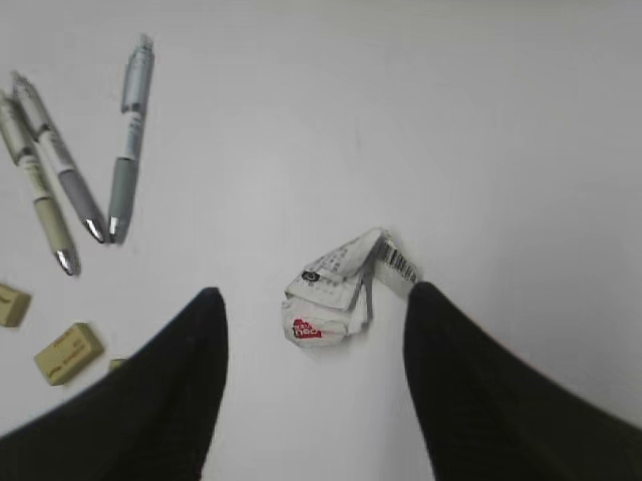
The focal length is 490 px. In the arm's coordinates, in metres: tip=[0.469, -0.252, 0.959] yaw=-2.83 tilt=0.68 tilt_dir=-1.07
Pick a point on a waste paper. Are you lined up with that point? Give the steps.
Waste paper: pixel (341, 285)
Spot straight below the gripper: (355, 334)
Error right in the picture: about -0.008 m
Error up in the picture: about 0.026 m
Picture right, in the arm's axes = (cos(yaw), sin(yaw)) = (cos(-2.83), sin(-2.83)) = (-0.952, -0.307)
Picture up, in the arm's axes = (-sin(yaw), cos(yaw)) = (0.307, -0.952)
Move = error right * picture right + error up * picture up = -0.008 * (-0.952, -0.307) + 0.026 * (0.307, -0.952) = (0.016, -0.022) m
New position = tip + move = (0.469, -0.252) + (0.016, -0.022) = (0.485, -0.274) m
Distance to move = sqrt(0.016^2 + (-0.022)^2) = 0.027 m
Lined up (within 0.02 m)? 0.027 >= 0.02, so no
